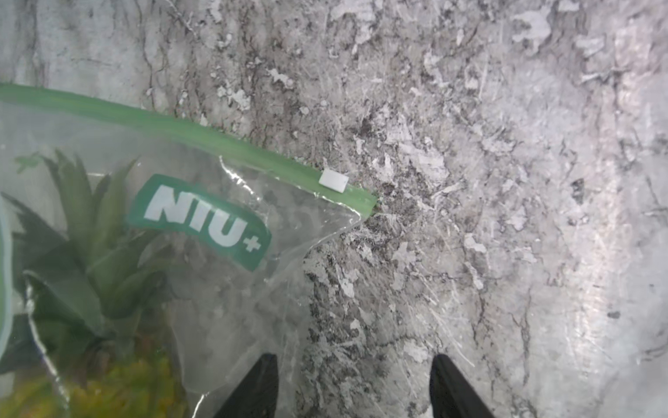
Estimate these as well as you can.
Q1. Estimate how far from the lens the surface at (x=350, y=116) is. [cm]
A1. approximately 16.6 cm

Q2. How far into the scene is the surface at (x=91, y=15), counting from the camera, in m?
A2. approximately 0.236 m

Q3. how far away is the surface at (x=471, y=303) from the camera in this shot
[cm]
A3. approximately 15.0 cm

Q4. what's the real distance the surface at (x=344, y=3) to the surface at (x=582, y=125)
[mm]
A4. approximately 134 mm

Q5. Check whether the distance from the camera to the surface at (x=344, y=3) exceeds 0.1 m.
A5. yes

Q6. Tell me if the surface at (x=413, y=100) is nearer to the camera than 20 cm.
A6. yes

